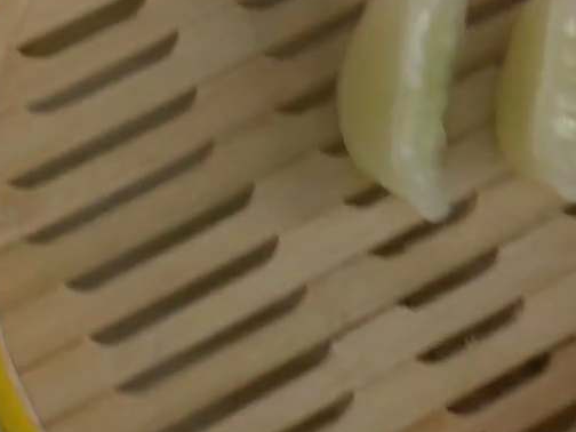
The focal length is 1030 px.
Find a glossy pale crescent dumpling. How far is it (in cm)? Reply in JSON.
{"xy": [396, 82], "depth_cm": 24.8}
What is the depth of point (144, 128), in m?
0.253
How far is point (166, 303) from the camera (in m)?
0.253
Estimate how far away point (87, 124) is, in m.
0.246
